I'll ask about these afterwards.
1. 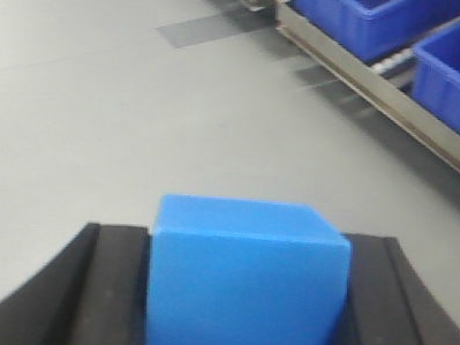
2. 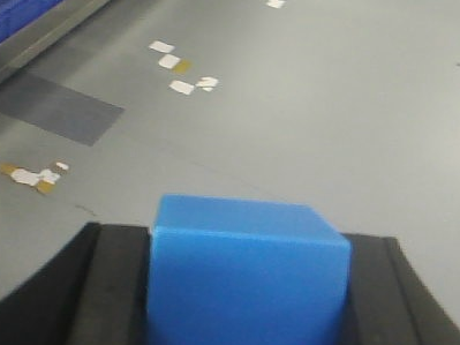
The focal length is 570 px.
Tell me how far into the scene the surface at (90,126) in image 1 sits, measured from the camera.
It's 1.53m away.
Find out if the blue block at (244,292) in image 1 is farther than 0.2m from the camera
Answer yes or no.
no
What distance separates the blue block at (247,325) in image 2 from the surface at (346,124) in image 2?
Looks like 1.52m.
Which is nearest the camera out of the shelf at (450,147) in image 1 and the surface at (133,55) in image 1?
It looks like the shelf at (450,147) in image 1 is nearer.
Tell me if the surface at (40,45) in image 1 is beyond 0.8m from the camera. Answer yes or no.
yes
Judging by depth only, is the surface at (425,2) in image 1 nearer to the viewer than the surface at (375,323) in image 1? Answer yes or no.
no
